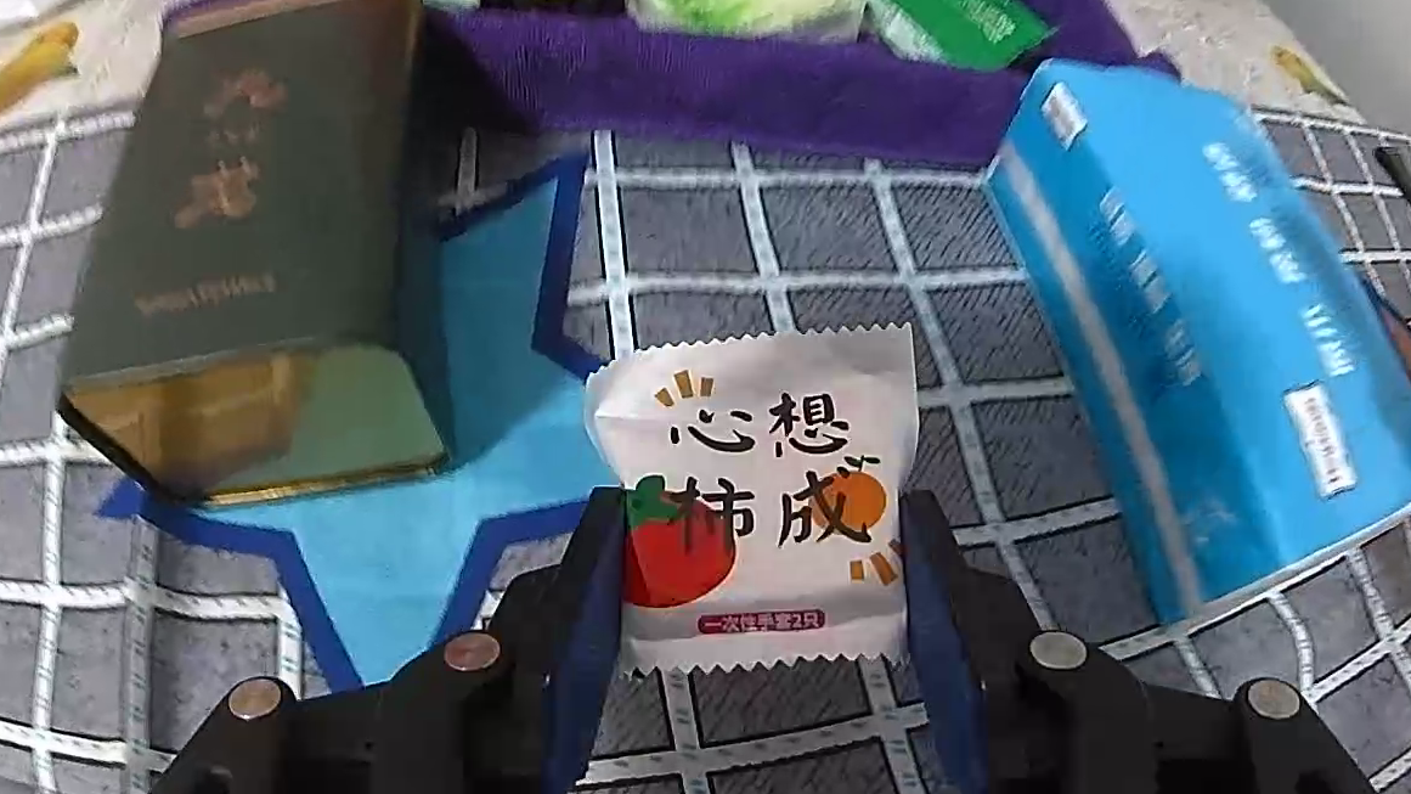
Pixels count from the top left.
Query: An arm moving in from the image's right side grabs the first object it reaches horizontally. Which is it, the white sachet at (x=761, y=471) or the blue tissue pack at (x=1212, y=328)?
Result: the blue tissue pack
Query: In an unaltered print of this photo, which half, left or right, should you tell a friend to check for the blue tissue pack at (x=1212, y=328)?
Result: right
Query: For the shortest reach from an image edge to the dark green tin at (x=249, y=230), should the arm enter from the right or left edge?
Result: left
